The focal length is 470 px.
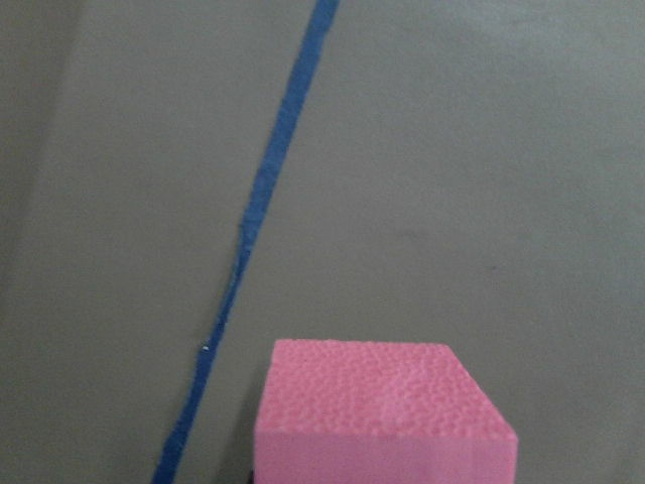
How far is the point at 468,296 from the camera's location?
215 mm

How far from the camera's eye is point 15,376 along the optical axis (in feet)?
0.765

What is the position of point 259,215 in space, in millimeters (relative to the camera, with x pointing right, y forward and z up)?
(-30, 219, 12)

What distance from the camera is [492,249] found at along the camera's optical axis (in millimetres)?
212

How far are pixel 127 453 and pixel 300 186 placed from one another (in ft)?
0.517

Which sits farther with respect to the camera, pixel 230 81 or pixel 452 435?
pixel 230 81

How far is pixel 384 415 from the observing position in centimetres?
11.0

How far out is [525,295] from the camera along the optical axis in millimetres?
213

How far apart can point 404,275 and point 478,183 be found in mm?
54

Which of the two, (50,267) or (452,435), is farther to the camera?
(50,267)

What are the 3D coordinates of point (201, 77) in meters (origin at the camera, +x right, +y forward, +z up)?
(-0.057, 0.217, 0.076)

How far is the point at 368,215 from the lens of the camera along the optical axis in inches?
8.49

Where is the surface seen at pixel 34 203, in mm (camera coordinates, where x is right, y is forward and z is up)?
(-141, 227, 18)

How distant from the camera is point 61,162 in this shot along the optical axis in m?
0.224

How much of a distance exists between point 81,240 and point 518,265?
207 mm

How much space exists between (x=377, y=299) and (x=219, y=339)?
0.078 meters

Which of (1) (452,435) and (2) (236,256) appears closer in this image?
(1) (452,435)

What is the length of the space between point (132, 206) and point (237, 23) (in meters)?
0.099

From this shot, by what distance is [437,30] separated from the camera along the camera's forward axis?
0.683 feet

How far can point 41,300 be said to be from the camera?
0.230 m

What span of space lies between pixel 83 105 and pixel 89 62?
21 mm
